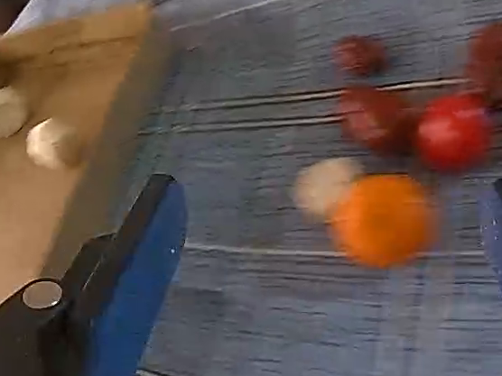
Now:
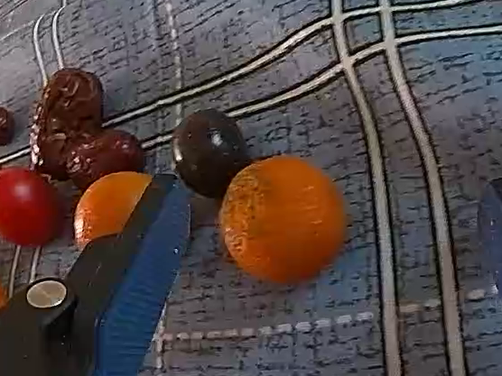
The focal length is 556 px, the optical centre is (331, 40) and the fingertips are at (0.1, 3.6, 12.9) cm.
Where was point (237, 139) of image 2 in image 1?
out of view
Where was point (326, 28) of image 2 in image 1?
out of view
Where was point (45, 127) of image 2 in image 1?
[483, 70]
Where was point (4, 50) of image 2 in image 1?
out of view
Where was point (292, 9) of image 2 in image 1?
out of view
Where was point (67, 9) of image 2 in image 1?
out of view
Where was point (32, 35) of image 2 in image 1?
out of view
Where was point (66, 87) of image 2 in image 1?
out of view
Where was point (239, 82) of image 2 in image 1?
out of view
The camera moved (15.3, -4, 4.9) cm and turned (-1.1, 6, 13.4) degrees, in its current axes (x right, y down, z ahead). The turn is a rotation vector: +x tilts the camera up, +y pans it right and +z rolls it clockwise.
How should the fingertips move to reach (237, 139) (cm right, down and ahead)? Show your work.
In image 1: out of view, so can't triangulate
Estimated depth ≈ 15.7 cm
Right of the camera = (x - centre x) × depth / focal length = (237 - 331) × 15.7 / 556 = -2.7 cm
Down from the camera = (y - centre y) × depth / focal length = (139 - 40) × 15.7 / 556 = 2.8 cm
From the fingertips = (right, down, depth) - fingertips = (-2.7, 2.8, 15.7) - (0.1, 3.6, 12.9) = (-2.8, -0.8, 2.8) cm
Between the fingers? no
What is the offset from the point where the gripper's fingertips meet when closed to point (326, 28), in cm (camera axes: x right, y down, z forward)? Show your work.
In image 1: out of view, so can't triangulate
Estimated depth ≈ 16.9 cm
Right of the camera = (x - centre x) × depth / focal length = (326 - 331) × 16.9 / 556 = -0.2 cm
Down from the camera = (y - centre y) × depth / focal length = (28 - 40) × 16.9 / 556 = -0.4 cm
From the fingertips = (right, down, depth) - fingertips = (-0.2, -0.4, 16.9) - (0.1, 3.6, 12.9) = (-0.3, -4.0, 4.0) cm
Between the fingers? no
